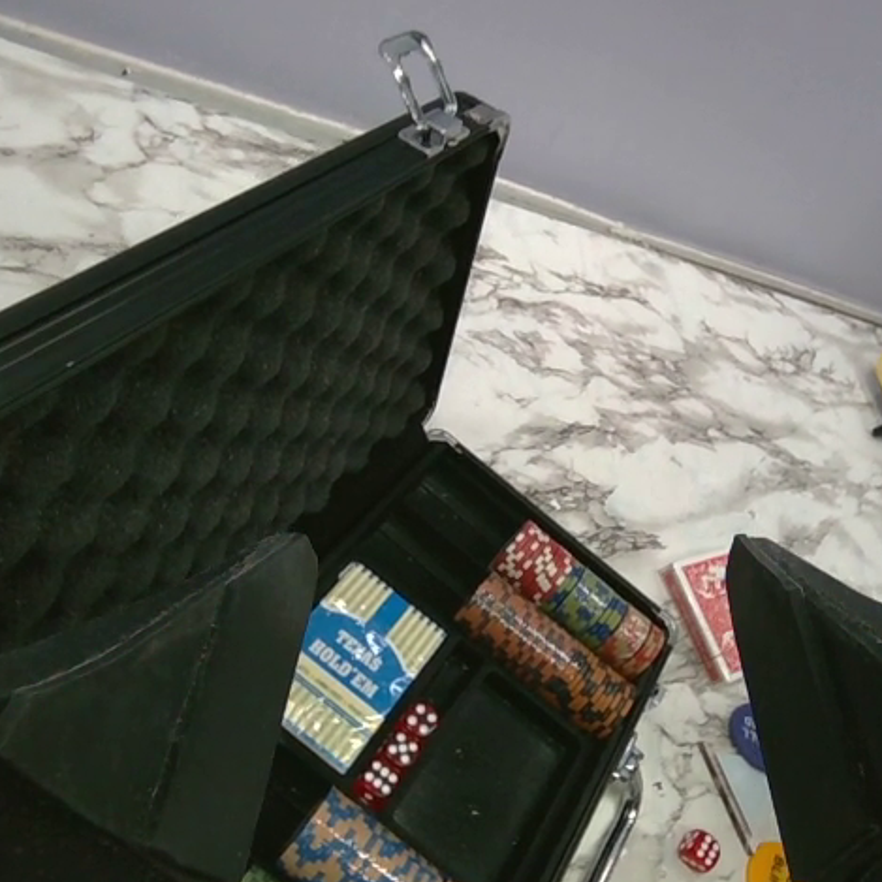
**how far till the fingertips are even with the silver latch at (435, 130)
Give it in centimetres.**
Around 19.0 centimetres forward.

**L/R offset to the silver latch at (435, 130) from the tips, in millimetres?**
Close to 37 millimetres to the left.

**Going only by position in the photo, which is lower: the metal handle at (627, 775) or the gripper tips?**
In the photo, the metal handle at (627, 775) appears lower than the gripper tips.

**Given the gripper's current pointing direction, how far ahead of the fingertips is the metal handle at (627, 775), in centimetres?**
The metal handle at (627, 775) is 5.0 centimetres ahead.

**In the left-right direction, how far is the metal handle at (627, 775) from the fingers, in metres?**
Roughly 0.050 metres to the right for the metal handle at (627, 775).

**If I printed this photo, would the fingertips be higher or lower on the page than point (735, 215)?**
In the photo, the fingertips appear lower than point (735, 215).

